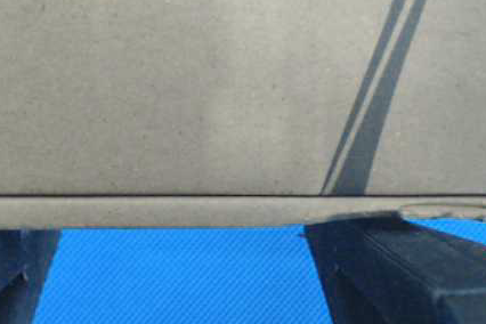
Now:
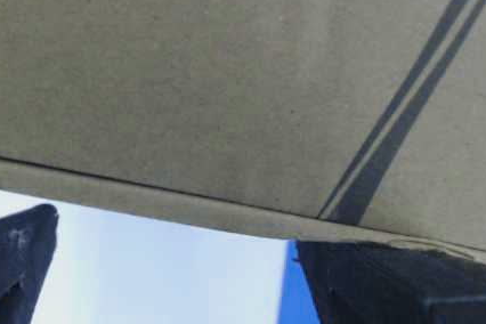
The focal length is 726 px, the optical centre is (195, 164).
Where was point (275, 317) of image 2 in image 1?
out of view
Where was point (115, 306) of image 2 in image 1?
out of view
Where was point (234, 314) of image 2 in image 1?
out of view
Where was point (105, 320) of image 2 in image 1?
out of view
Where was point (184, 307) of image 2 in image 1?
out of view
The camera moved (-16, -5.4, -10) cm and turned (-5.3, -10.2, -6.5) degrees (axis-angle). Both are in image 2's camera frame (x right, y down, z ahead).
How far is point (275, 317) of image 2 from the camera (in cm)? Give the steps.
Match in image 1: out of view, so can't triangulate
Estimated depth ≈ 30.9 cm
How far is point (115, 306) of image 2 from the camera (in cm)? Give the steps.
Match in image 1: out of view, so can't triangulate
Estimated depth ≈ 30.6 cm
